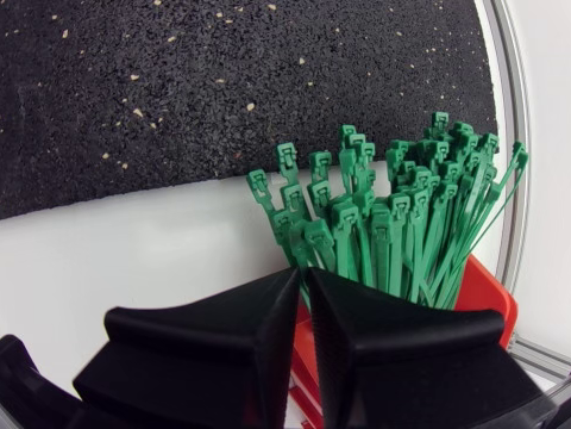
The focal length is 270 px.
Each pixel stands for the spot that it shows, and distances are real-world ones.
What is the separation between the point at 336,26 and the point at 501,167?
0.342 metres

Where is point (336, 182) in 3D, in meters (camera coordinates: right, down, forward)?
(0.034, -0.021, 0.181)

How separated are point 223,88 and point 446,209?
0.136m

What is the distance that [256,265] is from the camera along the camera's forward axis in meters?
0.174

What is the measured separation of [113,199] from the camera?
13.2 cm

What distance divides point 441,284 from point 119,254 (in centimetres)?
18.8

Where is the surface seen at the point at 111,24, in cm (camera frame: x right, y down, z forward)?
(-10.3, -10.5, 10.1)

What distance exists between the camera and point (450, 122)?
22.2 cm

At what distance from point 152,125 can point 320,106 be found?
0.340 ft

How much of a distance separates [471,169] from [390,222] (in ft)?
0.194

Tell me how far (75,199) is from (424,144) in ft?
0.604

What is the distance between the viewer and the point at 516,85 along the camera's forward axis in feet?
0.891

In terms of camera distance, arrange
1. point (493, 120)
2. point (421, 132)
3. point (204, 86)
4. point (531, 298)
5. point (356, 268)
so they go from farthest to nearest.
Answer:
point (531, 298)
point (493, 120)
point (421, 132)
point (204, 86)
point (356, 268)

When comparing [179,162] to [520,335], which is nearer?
[179,162]

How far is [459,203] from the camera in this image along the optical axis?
0.381ft

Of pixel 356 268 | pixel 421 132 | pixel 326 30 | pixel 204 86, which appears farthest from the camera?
pixel 421 132

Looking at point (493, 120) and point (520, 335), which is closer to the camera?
point (493, 120)

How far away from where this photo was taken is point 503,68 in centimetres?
28.1

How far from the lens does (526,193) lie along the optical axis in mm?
307

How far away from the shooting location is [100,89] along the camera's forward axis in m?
0.110

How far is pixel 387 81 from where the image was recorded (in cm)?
18.2

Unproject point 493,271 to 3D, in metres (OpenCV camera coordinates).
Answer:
(0.360, 0.106, 0.365)

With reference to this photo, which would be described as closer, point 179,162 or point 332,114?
point 179,162
